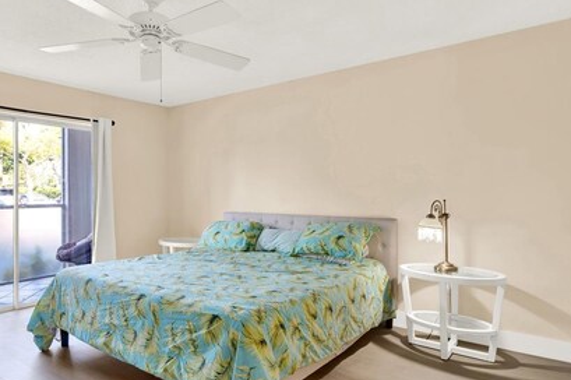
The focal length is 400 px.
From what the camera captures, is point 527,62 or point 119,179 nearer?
point 527,62

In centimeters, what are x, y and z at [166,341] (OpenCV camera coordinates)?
(-65, 82, 209)

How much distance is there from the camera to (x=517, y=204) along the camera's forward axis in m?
3.25

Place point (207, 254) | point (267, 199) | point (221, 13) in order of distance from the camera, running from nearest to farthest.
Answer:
1. point (221, 13)
2. point (207, 254)
3. point (267, 199)

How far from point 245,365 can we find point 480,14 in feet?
9.00

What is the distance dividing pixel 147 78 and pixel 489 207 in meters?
2.77

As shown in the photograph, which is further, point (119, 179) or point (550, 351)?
point (119, 179)

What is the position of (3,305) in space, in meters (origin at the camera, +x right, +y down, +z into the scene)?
(-2.91, 1.19, 3.77)

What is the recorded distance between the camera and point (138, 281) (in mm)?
2522

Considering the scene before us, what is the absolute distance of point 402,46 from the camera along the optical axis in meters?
3.50

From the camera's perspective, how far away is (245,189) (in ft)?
15.6

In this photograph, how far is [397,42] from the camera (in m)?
3.39

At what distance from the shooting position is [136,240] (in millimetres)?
4977

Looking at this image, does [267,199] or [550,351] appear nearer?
[550,351]

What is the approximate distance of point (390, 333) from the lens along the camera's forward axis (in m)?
3.56

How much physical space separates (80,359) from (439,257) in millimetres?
2934

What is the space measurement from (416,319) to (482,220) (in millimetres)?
943

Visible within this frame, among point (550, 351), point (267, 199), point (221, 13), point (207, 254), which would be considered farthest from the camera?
point (267, 199)

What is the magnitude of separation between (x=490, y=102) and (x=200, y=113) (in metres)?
3.27

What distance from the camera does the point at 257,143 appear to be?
183 inches

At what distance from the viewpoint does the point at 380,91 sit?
3.85m

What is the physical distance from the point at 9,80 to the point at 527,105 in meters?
4.58

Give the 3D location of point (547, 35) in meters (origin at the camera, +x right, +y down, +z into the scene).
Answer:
(1.87, -1.11, 3.18)
